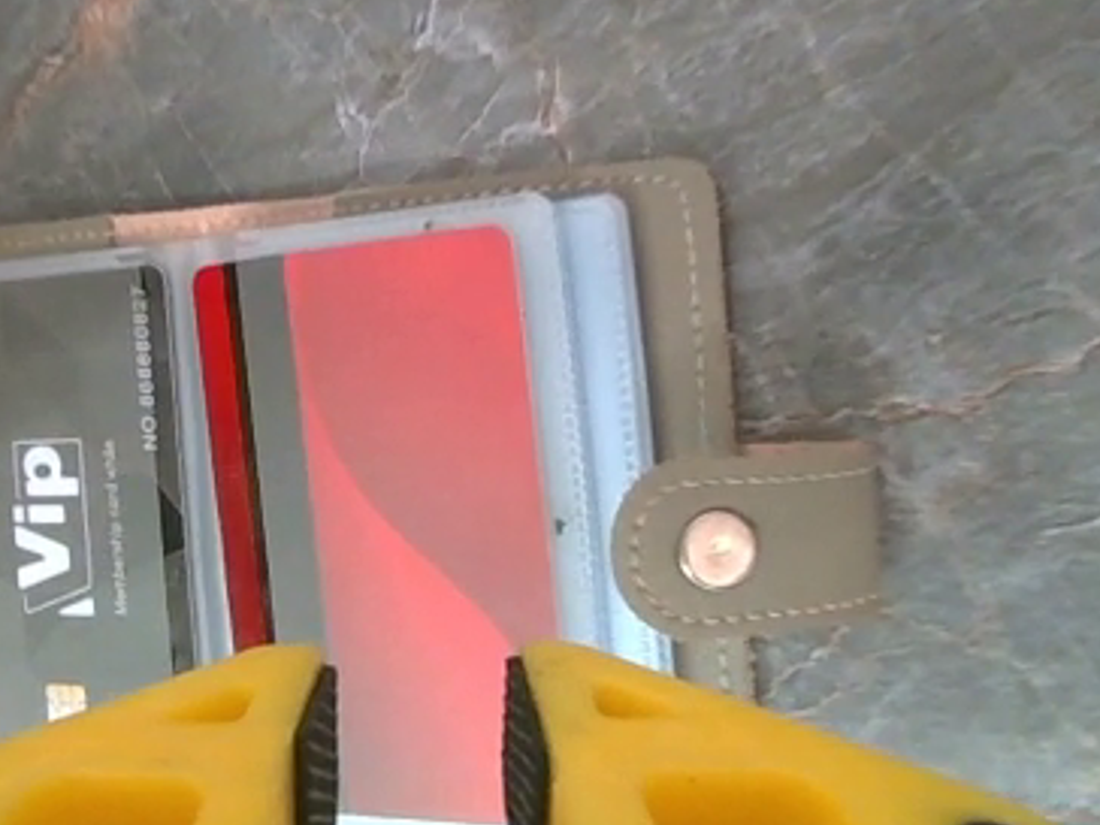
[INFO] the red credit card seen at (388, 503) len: 8.6 centimetres.
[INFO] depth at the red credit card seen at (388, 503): 17.6 centimetres.
